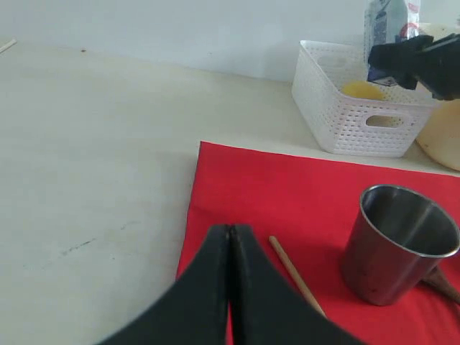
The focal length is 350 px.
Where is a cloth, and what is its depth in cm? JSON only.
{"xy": [296, 199], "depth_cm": 38.8}
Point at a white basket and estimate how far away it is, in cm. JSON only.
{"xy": [342, 127], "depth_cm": 46.1}
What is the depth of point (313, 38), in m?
0.626
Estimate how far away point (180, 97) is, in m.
0.564
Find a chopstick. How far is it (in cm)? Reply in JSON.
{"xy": [283, 256], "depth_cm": 32.5}
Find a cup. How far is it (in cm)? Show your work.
Position in the image: (403, 233)
Opposite edges: (342, 275), (434, 202)
Apparent size = √((434 − 342)² + (275 − 202)²) = 117 px
Actual size ≈ 9.9 cm
Depth = focal length × actual size ÷ apparent size = 350 × 9.9 ÷ 117 = 29.6 cm
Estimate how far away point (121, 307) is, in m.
0.274
